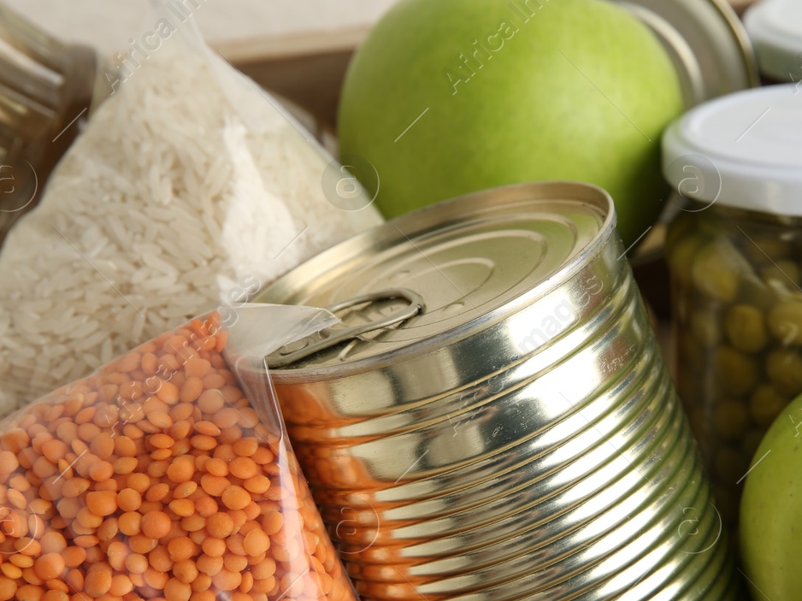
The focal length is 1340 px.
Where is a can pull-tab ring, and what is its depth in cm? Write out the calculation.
Location: (347, 329)
Edge pixels: (266, 363), (421, 295)
Apparent span = √((421 − 266)² + (363 − 295)²) = 169 px
Actual span ≈ 3.1 cm
Depth = focal length × actual span ÷ apparent span = 1340 × 3.1 ÷ 169 = 24.6 cm
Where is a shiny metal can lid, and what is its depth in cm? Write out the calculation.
Location: (439, 273)
Edge pixels: (270, 358), (610, 202)
Apparent span = √((610 − 270)² + (358 − 202)²) = 374 px
Actual span ≈ 7.5 cm
Depth = focal length × actual span ÷ apparent span = 1340 × 7.5 ÷ 374 = 26.9 cm
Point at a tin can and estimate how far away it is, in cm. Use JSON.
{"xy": [514, 477], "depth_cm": 24.1}
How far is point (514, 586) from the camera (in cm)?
24.9
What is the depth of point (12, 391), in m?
0.274
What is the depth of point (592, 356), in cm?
24.7
